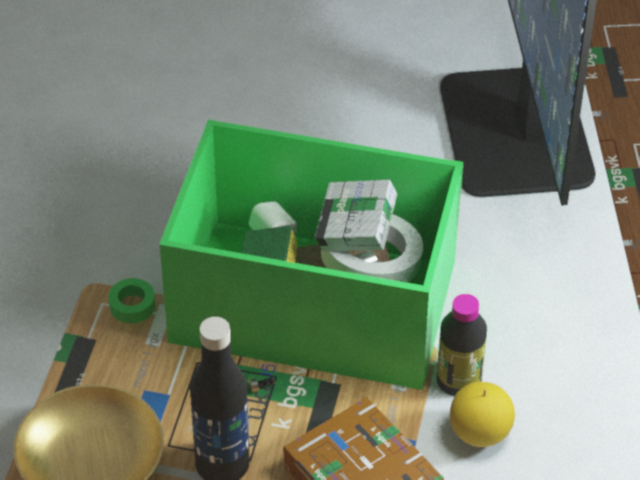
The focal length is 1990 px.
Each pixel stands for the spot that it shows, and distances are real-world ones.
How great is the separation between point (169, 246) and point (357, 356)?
0.249m

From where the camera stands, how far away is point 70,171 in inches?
97.76

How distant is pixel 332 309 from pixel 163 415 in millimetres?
228

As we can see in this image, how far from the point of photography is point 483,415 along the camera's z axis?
84.81 inches

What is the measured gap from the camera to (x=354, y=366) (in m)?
2.250

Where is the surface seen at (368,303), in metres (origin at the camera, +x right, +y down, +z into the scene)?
(0.053, 0.069, 2.164)

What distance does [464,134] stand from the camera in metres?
2.515

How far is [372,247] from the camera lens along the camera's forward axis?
222.2 cm

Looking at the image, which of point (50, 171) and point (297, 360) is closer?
point (297, 360)

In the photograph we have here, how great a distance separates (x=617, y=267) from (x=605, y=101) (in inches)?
43.32

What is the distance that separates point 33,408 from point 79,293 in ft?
0.665

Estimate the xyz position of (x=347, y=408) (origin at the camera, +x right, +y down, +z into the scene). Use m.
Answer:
(0.030, 0.185, 2.191)

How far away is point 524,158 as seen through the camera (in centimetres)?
248.7

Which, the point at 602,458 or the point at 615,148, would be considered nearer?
the point at 602,458

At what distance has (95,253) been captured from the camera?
7.845 ft

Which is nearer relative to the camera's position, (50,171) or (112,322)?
(112,322)

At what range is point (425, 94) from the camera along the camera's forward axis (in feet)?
8.458
